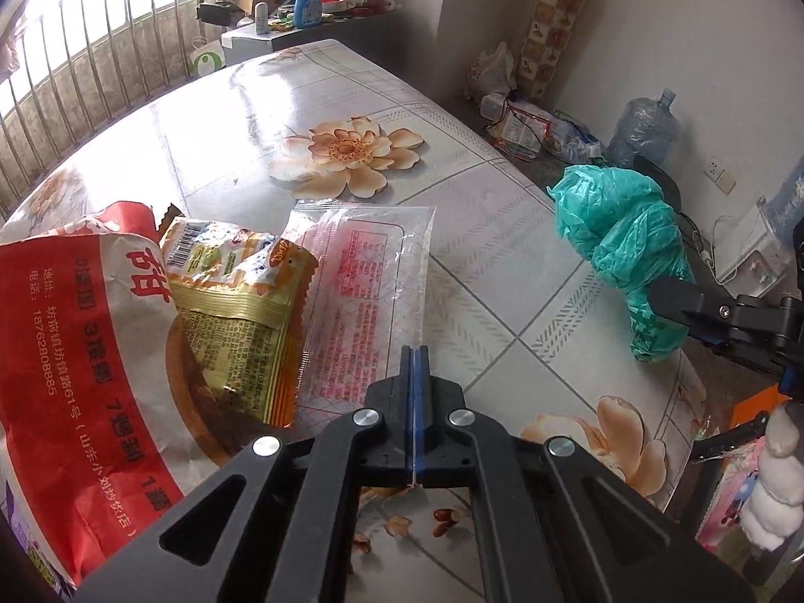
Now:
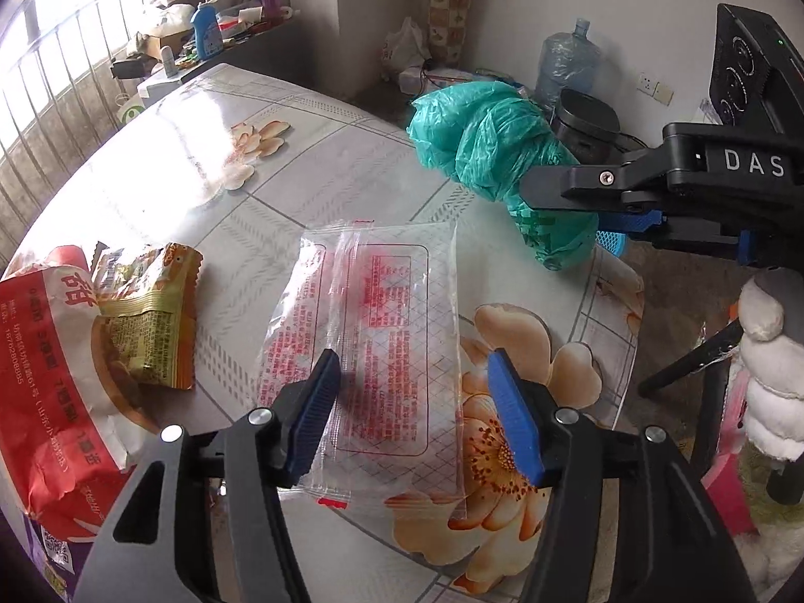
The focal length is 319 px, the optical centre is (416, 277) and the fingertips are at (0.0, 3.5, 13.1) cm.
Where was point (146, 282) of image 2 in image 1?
[239, 279]
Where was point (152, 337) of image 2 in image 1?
[244, 355]
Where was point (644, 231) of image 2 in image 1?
[715, 344]
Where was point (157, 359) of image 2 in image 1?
[248, 385]
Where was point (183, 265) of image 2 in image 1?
[296, 271]
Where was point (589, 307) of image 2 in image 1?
[671, 409]
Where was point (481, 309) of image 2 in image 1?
[603, 400]
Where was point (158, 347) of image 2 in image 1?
[251, 369]
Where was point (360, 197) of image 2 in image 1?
[507, 257]
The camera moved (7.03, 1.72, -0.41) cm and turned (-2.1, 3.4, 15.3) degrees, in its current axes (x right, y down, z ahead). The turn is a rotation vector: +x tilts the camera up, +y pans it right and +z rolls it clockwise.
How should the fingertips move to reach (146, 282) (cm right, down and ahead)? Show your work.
In image 1: (239, 279)
Lens distortion: too large to triangulate
Estimated depth ≈ 12.9 cm
Right of the camera ≈ -15.0 cm
Down from the camera ≈ 0.3 cm
From the fingertips = (right, down, depth) - fingertips = (-15.0, 0.3, 12.9) - (0.0, 3.5, 13.1) = (-15.0, -3.2, -0.2) cm
Between the fingers? no
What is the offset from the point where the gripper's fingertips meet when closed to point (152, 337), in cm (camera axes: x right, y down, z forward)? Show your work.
In image 1: (244, 355)
Lens distortion: too large to triangulate
Estimated depth ≈ 11.6 cm
Right of the camera ≈ -13.2 cm
Down from the camera ≈ 3.0 cm
From the fingertips = (right, down, depth) - fingertips = (-13.2, 3.0, 11.6) - (0.0, 3.5, 13.1) = (-13.2, -0.5, -1.5) cm
Between the fingers? no
